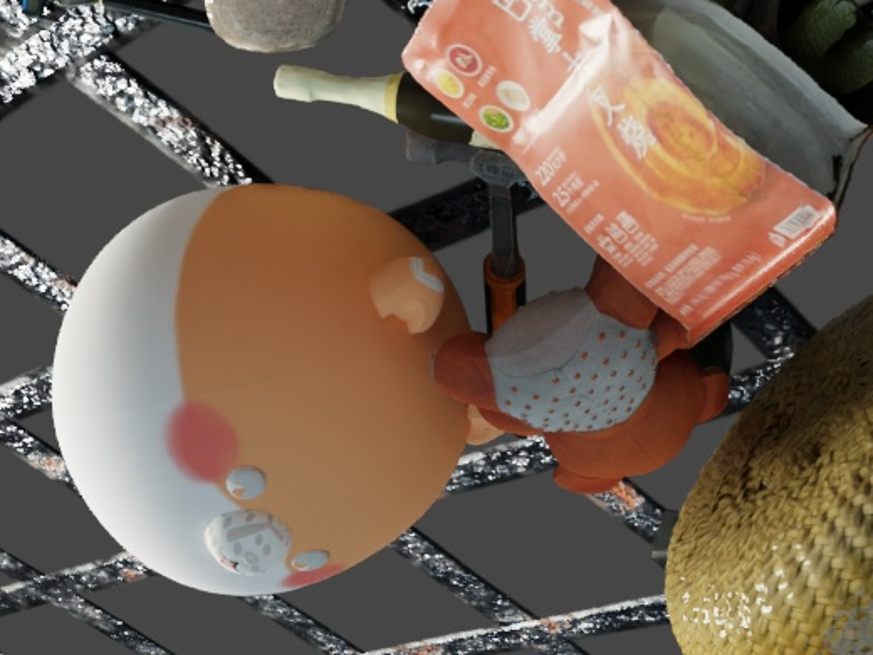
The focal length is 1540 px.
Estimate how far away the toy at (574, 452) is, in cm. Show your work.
Opposite edges: (513, 313), (664, 465)
Actual size: about 13.1 cm
Size in pixels = sqrt((664 - 513)^2 + (465 - 313)^2) = 214 px
Distance = focal length * actual size / size in pixels = 1540 * 13.1 / 214 = 94.3 cm
